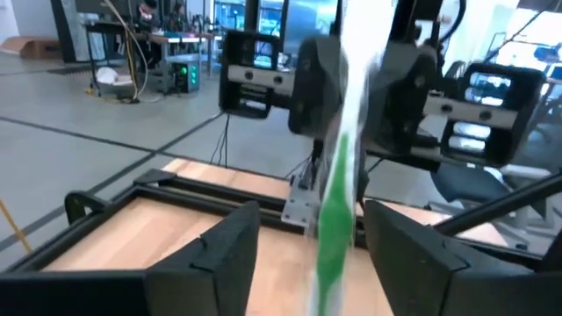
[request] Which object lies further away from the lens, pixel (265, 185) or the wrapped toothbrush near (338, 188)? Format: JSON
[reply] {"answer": "pixel (265, 185)"}
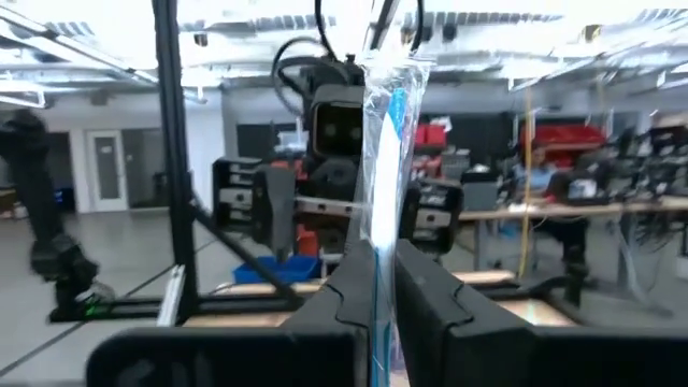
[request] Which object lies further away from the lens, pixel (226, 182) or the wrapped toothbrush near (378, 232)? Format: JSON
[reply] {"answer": "pixel (226, 182)"}
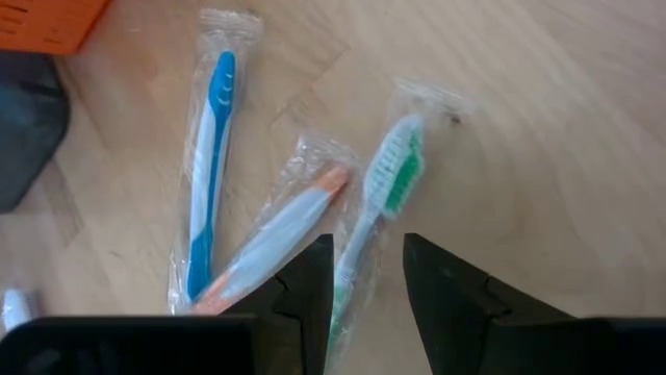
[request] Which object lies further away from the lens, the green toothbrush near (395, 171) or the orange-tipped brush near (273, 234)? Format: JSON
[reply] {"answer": "orange-tipped brush"}
